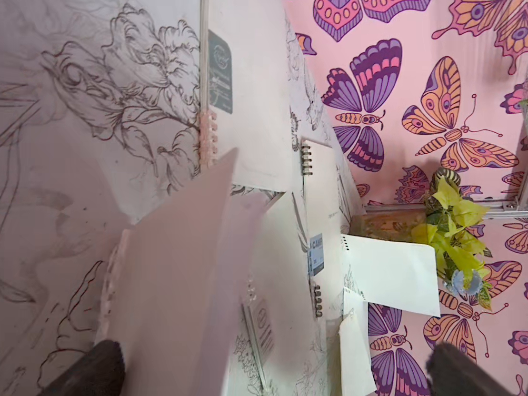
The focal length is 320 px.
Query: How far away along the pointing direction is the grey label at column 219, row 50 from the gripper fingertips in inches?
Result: 10.0 inches.
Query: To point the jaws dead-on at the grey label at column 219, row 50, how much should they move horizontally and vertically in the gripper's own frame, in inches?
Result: 2.2 inches left, then 2.1 inches up.
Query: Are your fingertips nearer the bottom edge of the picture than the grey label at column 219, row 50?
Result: Yes.
